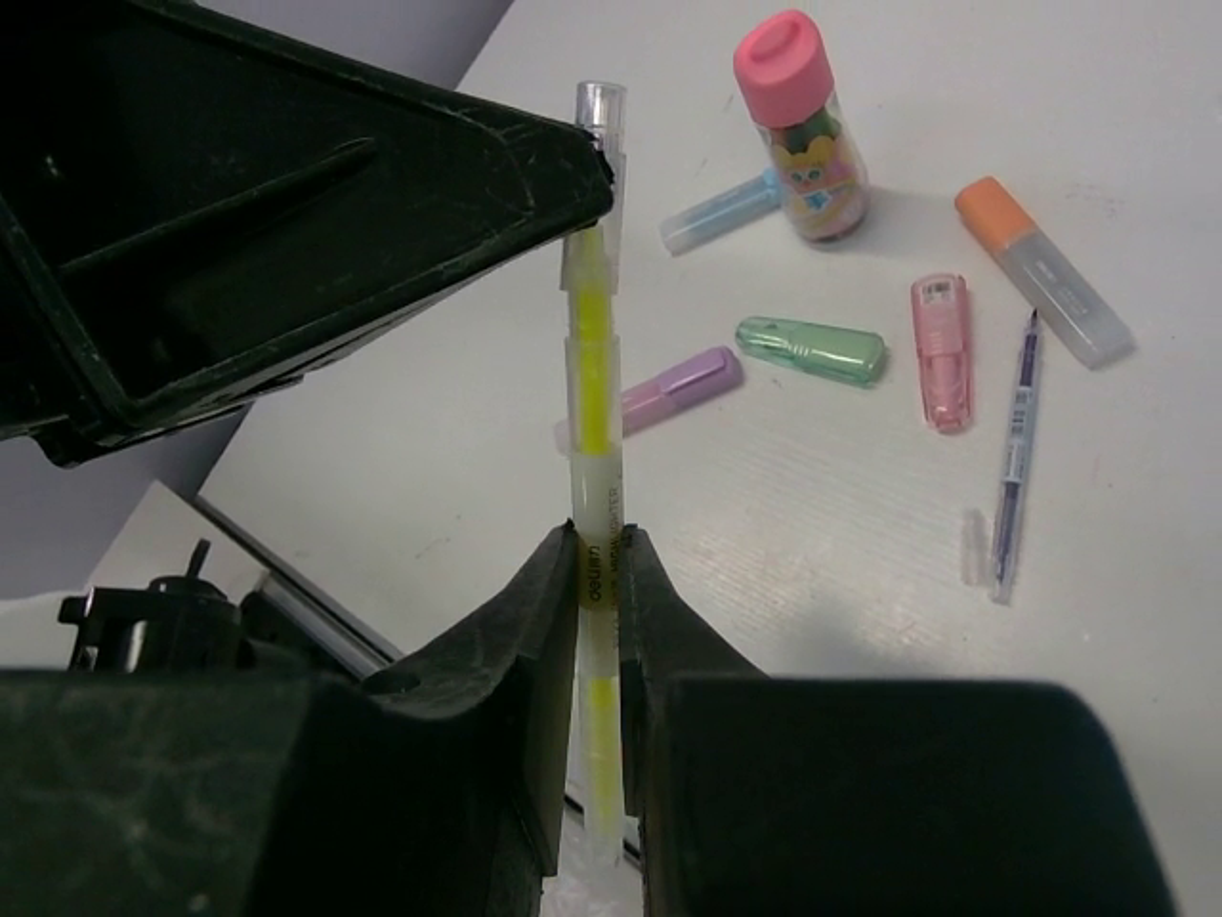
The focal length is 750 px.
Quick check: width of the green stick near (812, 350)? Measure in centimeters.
2.7 cm.
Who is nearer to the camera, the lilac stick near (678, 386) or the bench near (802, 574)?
The bench.
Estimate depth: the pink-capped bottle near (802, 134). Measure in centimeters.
36.8 cm.
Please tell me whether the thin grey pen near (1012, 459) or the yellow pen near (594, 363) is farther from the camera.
The thin grey pen.
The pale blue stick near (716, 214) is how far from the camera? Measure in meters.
0.472 m.
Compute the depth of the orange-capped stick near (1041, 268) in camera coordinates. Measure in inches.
14.2 in.
